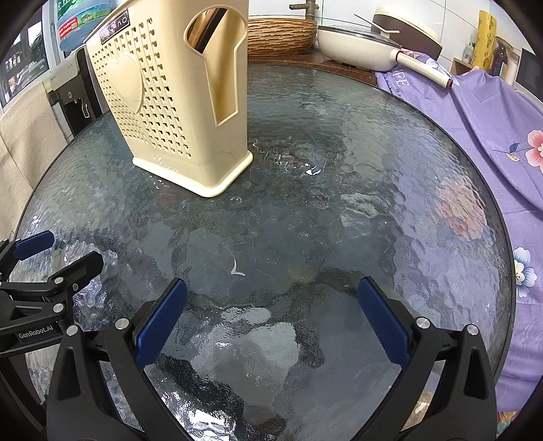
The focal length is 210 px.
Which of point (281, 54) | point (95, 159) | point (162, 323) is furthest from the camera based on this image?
point (281, 54)

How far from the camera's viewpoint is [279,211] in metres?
0.151

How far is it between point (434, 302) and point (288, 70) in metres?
0.520

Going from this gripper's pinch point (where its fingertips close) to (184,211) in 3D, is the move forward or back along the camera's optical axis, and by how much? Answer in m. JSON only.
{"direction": "forward", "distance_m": 0.023}

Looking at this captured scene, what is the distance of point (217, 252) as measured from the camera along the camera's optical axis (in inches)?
5.17

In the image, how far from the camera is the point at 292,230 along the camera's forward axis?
0.141 m

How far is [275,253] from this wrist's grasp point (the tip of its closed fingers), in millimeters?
15

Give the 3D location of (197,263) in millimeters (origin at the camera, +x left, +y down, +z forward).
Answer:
(47, 29, 126)

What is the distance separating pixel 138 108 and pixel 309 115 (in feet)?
0.675

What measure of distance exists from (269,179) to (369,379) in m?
0.161

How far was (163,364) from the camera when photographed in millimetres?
86

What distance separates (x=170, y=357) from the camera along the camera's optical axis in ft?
0.294

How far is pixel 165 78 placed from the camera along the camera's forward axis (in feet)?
0.276

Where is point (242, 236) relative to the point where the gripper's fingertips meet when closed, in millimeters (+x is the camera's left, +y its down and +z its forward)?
(21, -25, 9)

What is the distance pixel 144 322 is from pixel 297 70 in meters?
0.543

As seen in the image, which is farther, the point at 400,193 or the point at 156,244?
the point at 400,193

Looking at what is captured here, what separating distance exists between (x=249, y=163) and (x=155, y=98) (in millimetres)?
99

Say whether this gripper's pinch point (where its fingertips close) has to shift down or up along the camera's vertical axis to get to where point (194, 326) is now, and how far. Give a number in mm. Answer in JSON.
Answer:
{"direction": "down", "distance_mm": 25}

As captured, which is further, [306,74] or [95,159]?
[306,74]

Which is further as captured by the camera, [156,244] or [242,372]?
[156,244]

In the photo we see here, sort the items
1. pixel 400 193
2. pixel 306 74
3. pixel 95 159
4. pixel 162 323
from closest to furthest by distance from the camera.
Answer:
pixel 162 323 → pixel 400 193 → pixel 95 159 → pixel 306 74

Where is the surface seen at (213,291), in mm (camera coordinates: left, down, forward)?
(34, 43, 116)

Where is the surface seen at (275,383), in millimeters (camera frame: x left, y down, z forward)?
(-2, 86, 84)

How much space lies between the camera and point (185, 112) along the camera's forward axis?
101 millimetres

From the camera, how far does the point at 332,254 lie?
0.130 m

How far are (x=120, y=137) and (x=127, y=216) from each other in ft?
0.613

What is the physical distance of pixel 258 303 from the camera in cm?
11.2
